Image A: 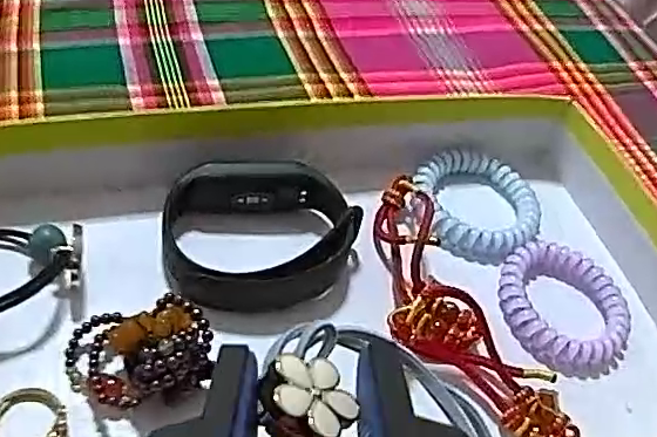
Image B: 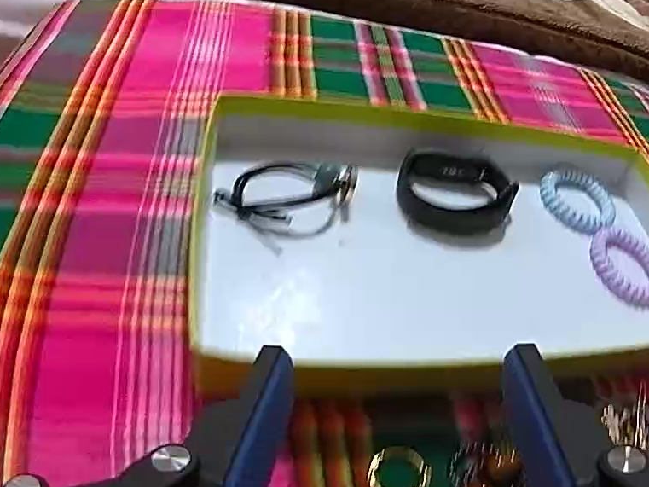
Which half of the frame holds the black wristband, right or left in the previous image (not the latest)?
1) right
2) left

2

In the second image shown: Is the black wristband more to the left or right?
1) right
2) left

1

